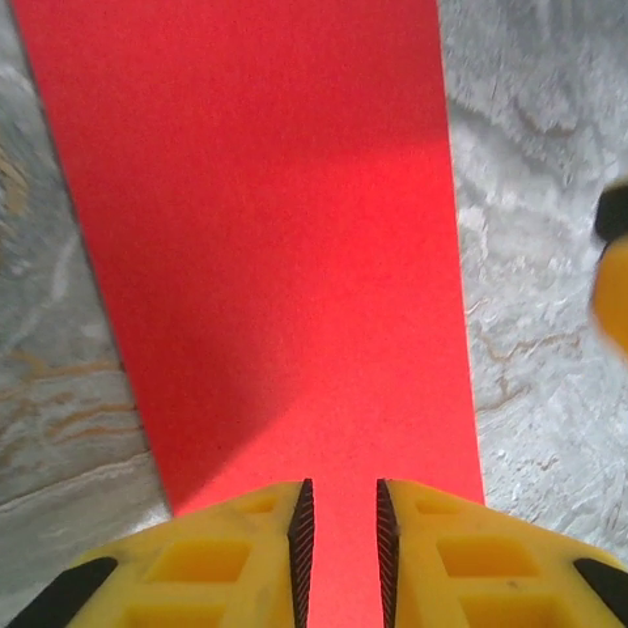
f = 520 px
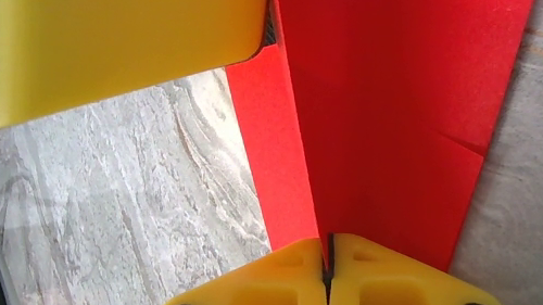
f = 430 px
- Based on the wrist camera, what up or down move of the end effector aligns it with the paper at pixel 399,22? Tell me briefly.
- About 2 in up.
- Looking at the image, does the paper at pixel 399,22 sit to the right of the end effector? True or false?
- true
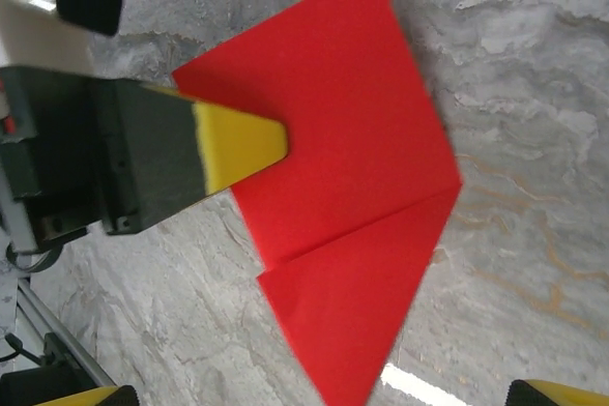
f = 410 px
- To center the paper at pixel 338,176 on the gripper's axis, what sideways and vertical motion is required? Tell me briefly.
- That's 0 in to the right and 1 in up.
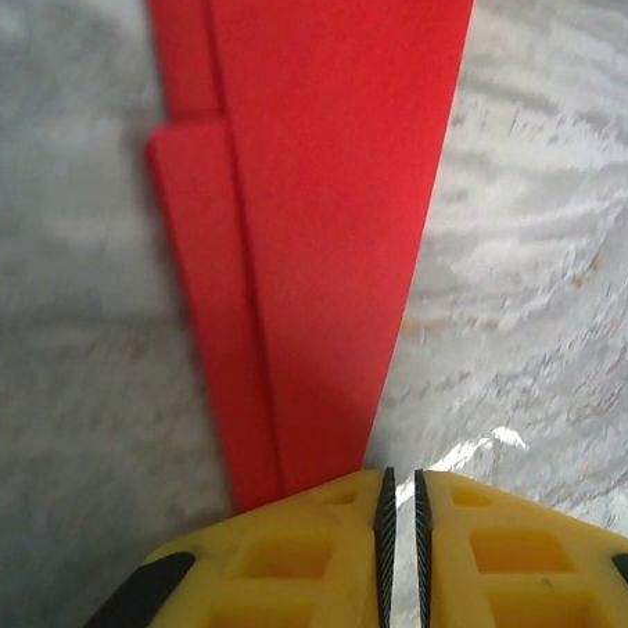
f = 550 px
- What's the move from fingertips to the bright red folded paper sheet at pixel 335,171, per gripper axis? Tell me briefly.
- Estimate: 0 in to the left, 2 in up and 0 in forward.
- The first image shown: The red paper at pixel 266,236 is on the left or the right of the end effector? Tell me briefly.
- My answer: left.
